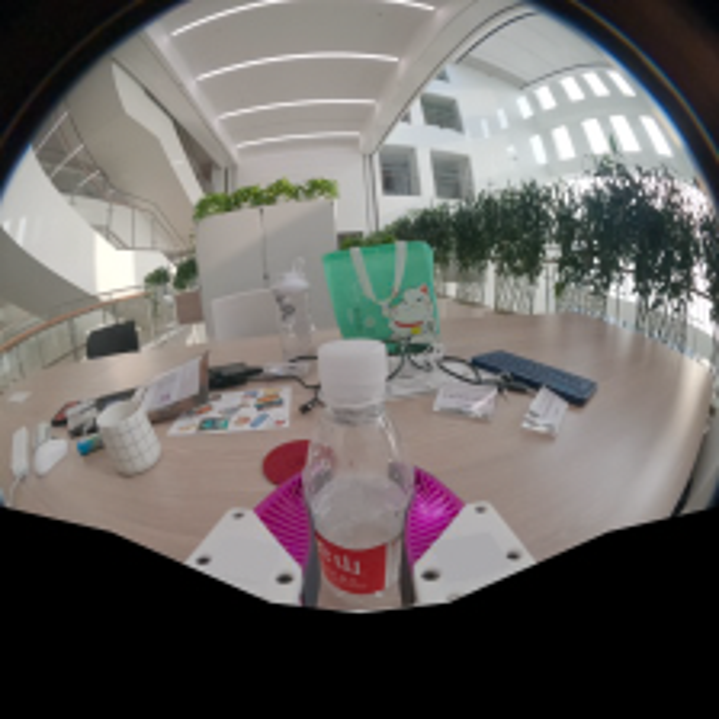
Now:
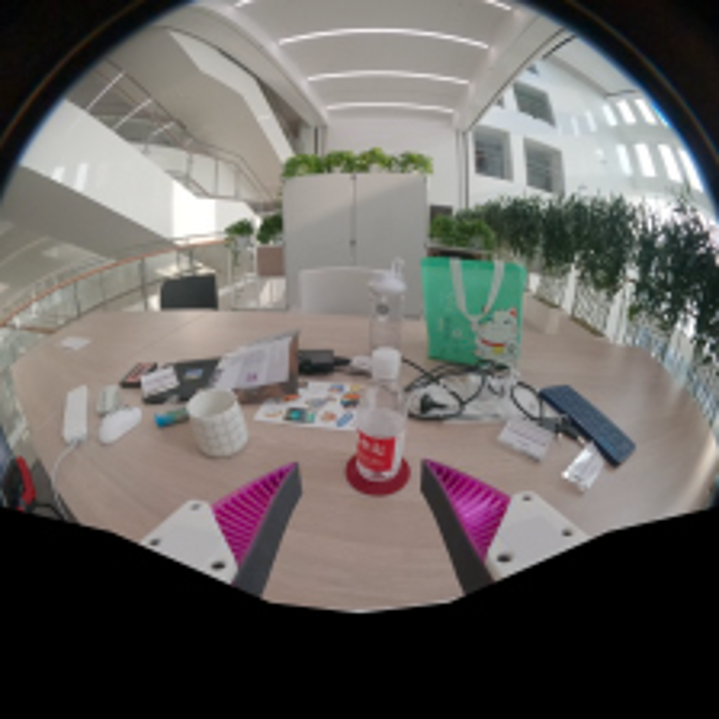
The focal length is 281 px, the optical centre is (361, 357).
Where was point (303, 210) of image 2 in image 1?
[215, 250]
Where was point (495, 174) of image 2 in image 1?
[403, 192]
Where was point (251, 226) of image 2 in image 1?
[168, 273]
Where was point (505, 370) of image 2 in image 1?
[428, 348]
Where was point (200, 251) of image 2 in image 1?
[123, 307]
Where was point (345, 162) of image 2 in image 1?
[252, 196]
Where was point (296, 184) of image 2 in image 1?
[207, 224]
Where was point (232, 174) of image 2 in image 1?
[148, 224]
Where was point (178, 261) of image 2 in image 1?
[104, 319]
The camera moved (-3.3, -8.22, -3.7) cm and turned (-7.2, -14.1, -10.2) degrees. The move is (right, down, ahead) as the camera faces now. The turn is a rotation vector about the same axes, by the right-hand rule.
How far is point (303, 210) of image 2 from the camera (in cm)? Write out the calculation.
Match in image 1: (215, 250)
Lens distortion: too large to triangulate
Depth ≈ 255.5 cm
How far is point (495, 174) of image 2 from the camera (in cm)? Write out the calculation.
Match in image 1: (403, 192)
Lens distortion: too large to triangulate
Depth ≈ 474.7 cm
